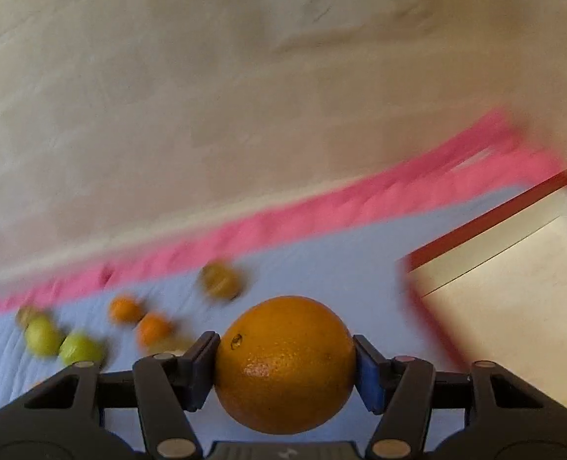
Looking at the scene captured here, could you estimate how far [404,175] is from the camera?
17.20 inches

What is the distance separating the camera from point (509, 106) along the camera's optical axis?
410mm

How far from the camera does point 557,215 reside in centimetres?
31.9

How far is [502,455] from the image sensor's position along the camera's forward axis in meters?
0.046

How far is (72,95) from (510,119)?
54.9cm

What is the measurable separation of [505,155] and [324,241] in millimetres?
266

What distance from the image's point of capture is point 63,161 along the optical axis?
1.318 feet

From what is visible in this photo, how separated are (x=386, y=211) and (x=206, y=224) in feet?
0.736

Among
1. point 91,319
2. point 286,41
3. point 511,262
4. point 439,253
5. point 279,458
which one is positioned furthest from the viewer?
point 91,319

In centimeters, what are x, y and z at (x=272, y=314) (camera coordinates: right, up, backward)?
(-0.4, -2.8, -11.9)

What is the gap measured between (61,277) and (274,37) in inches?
16.78

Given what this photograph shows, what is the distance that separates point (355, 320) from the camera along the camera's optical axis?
328mm

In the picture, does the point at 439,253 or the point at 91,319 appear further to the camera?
the point at 91,319

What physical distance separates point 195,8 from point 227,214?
0.255 meters

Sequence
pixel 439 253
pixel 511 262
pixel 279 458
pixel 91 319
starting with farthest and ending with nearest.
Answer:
1. pixel 91 319
2. pixel 511 262
3. pixel 439 253
4. pixel 279 458

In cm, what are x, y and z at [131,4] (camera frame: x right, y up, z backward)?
(-15.7, 23.7, -30.6)

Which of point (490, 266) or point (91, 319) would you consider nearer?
point (490, 266)

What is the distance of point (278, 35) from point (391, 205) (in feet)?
0.758

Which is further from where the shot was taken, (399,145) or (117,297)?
(399,145)

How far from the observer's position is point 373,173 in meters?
0.458

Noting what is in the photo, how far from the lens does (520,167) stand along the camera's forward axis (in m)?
0.384

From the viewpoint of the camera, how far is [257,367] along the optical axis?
0.108 metres

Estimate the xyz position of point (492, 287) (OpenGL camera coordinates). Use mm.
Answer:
(200, -52, -309)
